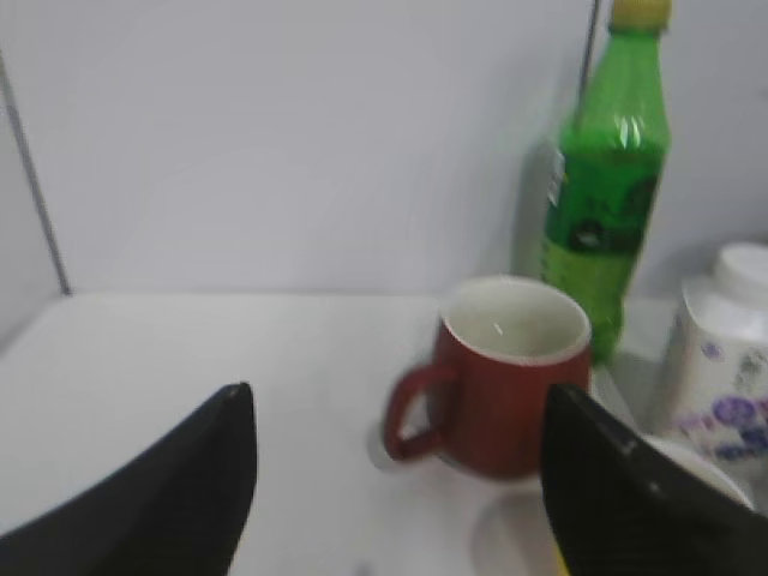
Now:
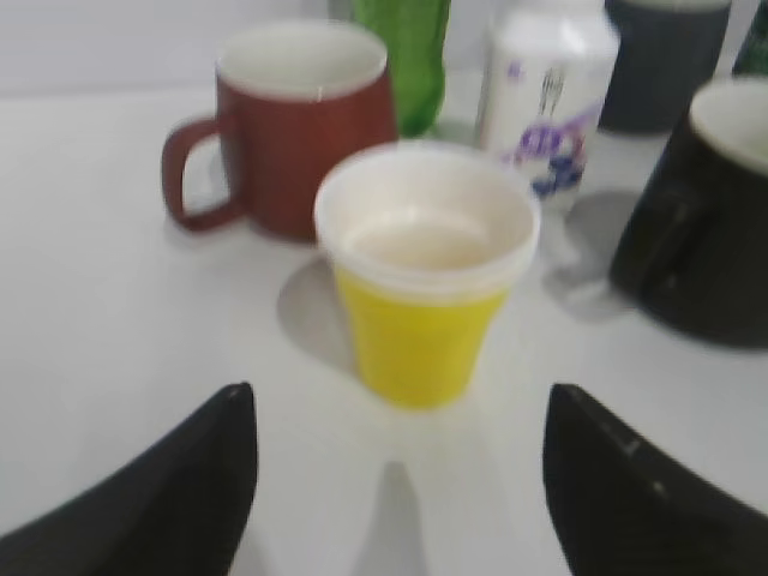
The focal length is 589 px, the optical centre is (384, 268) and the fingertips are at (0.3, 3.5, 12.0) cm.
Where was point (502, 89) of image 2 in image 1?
[696, 362]
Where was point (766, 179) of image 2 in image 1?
out of view
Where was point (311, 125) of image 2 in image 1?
[519, 382]
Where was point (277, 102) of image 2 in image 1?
[492, 358]
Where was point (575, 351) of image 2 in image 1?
out of view
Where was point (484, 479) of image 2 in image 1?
out of view
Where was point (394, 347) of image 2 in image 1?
out of view
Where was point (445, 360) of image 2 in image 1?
out of view
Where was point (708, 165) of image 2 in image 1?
out of view
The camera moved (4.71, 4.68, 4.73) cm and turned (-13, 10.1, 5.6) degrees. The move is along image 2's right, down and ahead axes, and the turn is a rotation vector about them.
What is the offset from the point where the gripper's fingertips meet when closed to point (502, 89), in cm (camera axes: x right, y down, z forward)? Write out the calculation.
Match in image 1: (696, 362)
Lens distortion: small
Corrected for the turn = (696, 362) rotated by (13, -10.1, -5.6) degrees = (573, 202)
Parallax in y = 202 - 89 = 113 px
Pixels from centre = 202 - 268 = -66 px
Depth = (focal length * move down - pixels from centre * move ahead) / parallax = (589 * 4.68 - (-66) * 4.73) / 113 = (2756.52 - (-312.18)) / 113 = 3068.7 / 113 = 27.2 cm
Right of the camera = (x - centre x) * depth / focal length = (502 - 384) * 27.2 / 589 = 5.4 cm
Down from the camera = (y - centre y) * depth / focal length = (89 - 268) * 27.2 / 589 = -8.3 cm
From the fingertips = (right, down, depth) - fingertips = (5.4, -8.3, 27.2) - (0.3, 3.5, 12.0) = (5.1, -11.8, 15.2) cm
Between the fingers? no
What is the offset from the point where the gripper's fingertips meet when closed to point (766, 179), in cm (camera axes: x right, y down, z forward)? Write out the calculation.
Match in image 1: out of view, so can't triangulate
Depth ~ 20.3 cm
Right of the camera ~ 13.0 cm
Down from the camera ~ -3.0 cm
From the fingertips = (right, down, depth) - fingertips = (13.0, -3.0, 20.3) - (0.3, 3.5, 12.0) = (12.7, -6.5, 8.3) cm
Between the fingers? no
